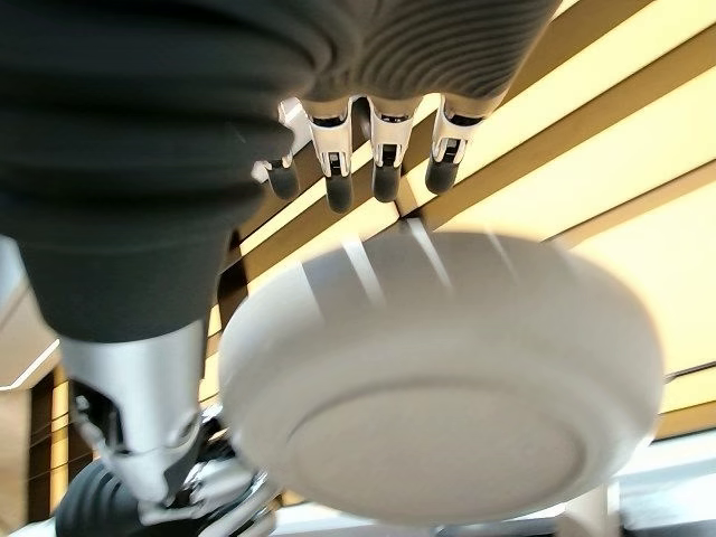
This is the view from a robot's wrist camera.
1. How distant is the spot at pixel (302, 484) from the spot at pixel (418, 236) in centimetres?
16.9
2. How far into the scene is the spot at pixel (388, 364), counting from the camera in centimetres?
14.5
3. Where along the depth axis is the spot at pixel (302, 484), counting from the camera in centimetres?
21.6
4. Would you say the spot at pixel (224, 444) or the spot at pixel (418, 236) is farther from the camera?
spot at pixel (224, 444)
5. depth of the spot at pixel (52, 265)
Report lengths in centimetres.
6.3
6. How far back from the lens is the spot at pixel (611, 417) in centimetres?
15.1
